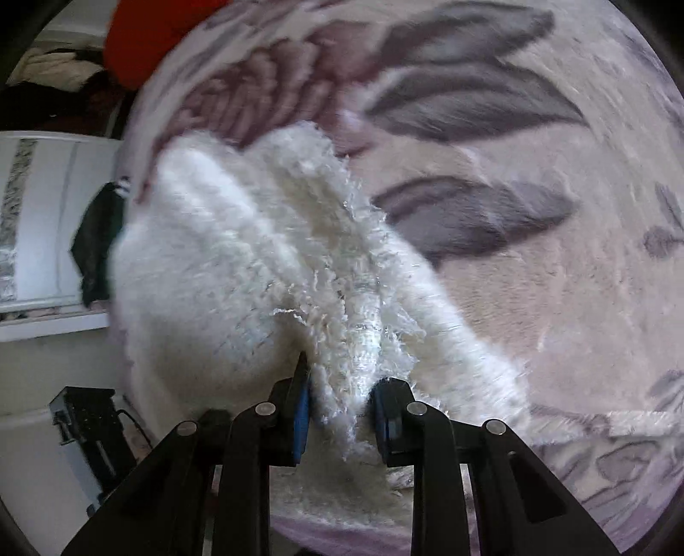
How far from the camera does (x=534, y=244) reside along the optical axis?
13.0 centimetres

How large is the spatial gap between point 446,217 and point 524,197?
5.8 centimetres

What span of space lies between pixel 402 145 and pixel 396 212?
2.02 inches

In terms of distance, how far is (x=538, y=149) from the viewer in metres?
0.122

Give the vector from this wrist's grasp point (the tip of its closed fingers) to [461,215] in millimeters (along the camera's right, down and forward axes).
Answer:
(72, -82, 15)

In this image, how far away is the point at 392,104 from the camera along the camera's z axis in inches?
6.18

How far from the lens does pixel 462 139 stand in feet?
0.469

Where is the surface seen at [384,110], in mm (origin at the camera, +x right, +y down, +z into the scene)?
(32, -134, 159)

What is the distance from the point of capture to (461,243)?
14.4cm

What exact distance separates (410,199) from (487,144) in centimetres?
7.1

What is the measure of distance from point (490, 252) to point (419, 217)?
0.161 feet

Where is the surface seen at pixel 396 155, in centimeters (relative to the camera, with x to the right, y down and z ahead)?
(3.7, -9.1, 15.7)

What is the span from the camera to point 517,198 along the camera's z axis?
0.133 meters

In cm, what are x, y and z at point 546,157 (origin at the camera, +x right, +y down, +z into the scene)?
(14.0, -9.1, 12.1)

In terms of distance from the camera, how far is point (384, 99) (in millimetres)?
159

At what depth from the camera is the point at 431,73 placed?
143 mm

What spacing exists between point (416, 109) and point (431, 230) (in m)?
0.095

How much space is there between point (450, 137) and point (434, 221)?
0.214 feet

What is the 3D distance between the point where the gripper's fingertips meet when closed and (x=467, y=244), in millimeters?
99

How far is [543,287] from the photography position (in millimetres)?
128
